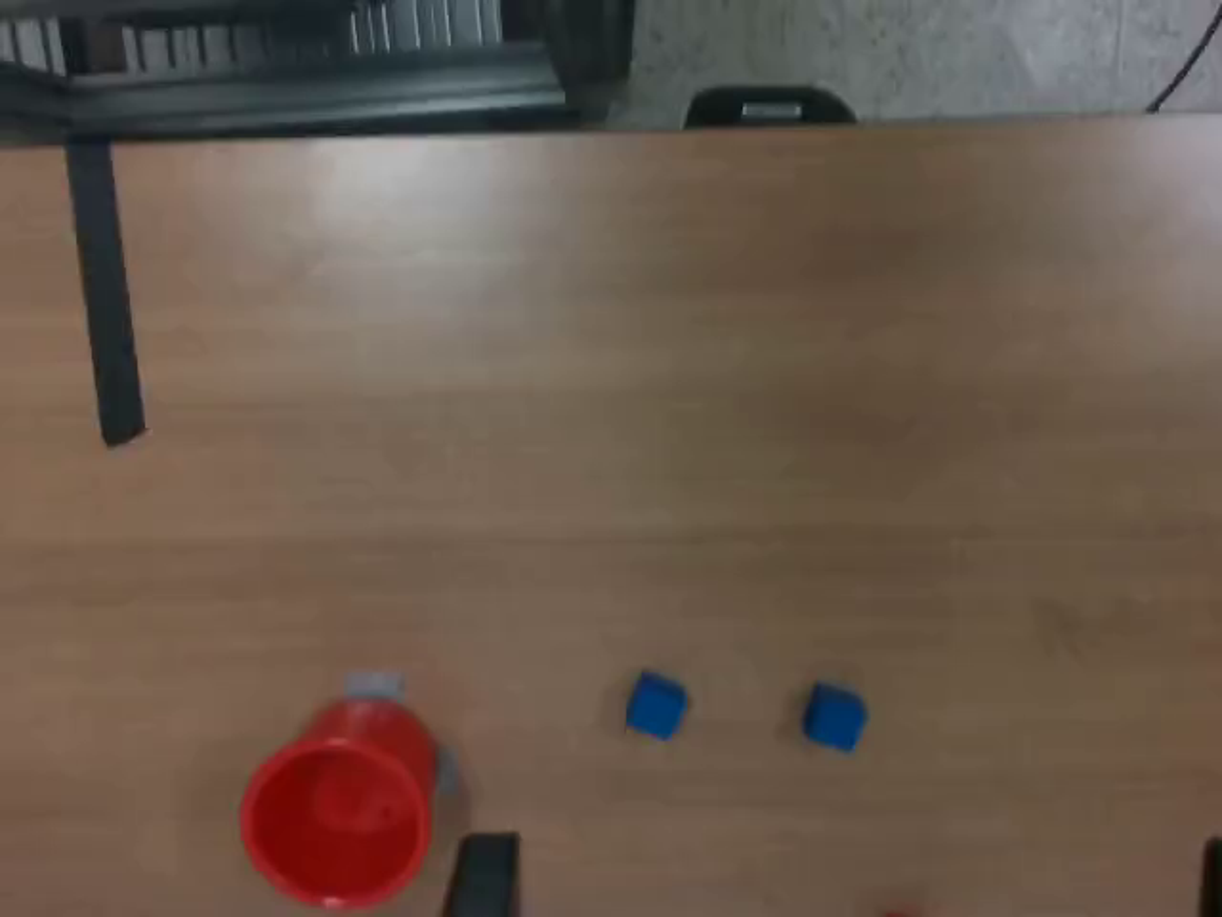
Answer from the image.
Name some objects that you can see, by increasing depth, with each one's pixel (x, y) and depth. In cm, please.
- black tape strip: [90, 170], 60.2 cm
- blue cube: [657, 705], 62.8 cm
- blue cube: [835, 717], 62.9 cm
- red cup: [340, 816], 66.4 cm
- black plastic object: [764, 106], 90.6 cm

